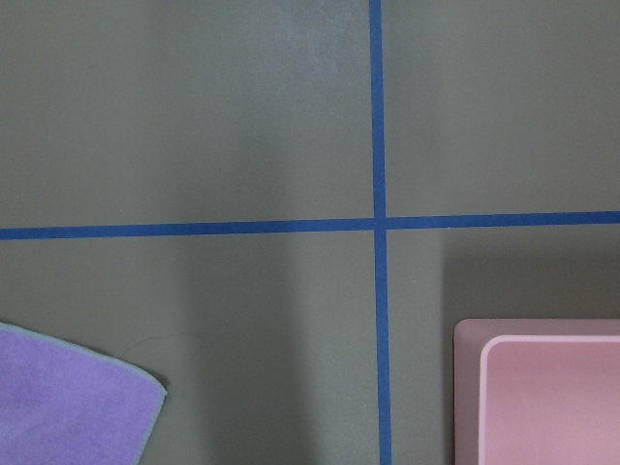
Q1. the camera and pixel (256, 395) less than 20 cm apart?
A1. No.

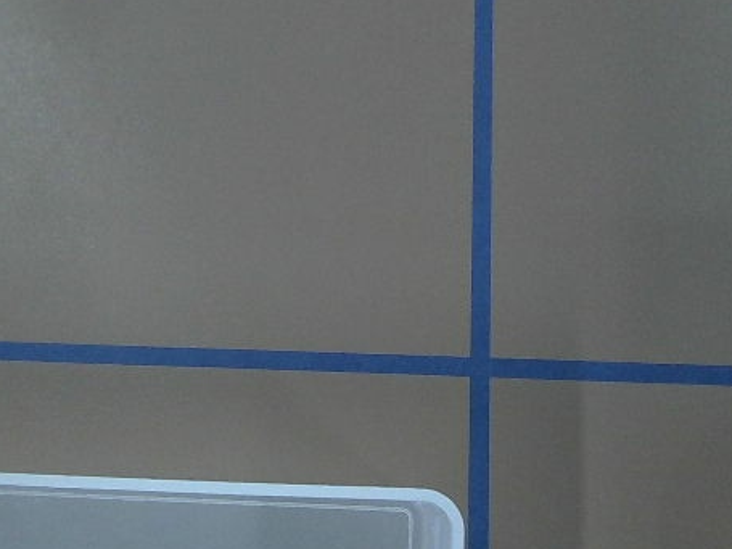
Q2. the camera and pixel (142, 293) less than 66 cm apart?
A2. Yes.

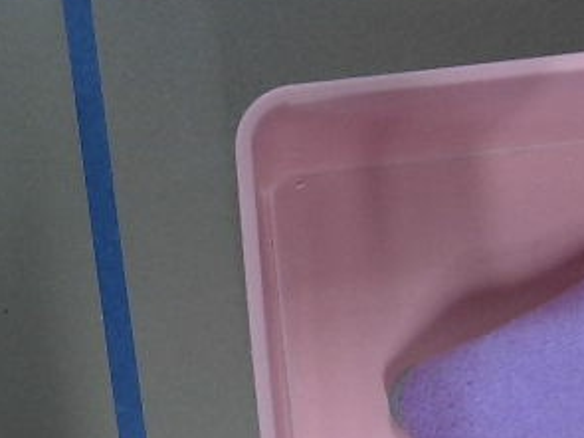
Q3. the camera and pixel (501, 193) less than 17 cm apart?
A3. No.

